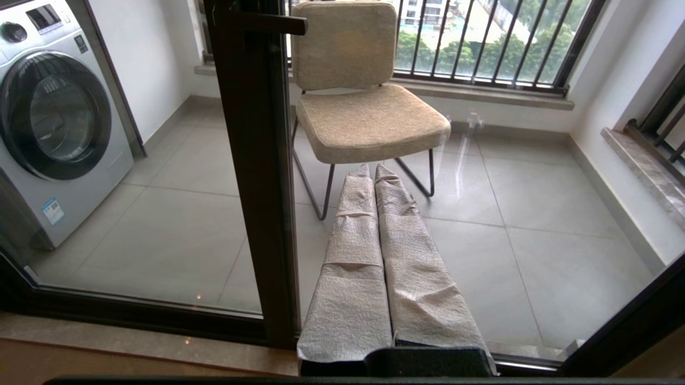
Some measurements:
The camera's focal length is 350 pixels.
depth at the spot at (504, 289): 141 cm
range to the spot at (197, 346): 115 cm
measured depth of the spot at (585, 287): 142 cm
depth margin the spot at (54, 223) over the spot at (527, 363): 27 cm
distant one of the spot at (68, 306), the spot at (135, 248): the spot at (135, 248)
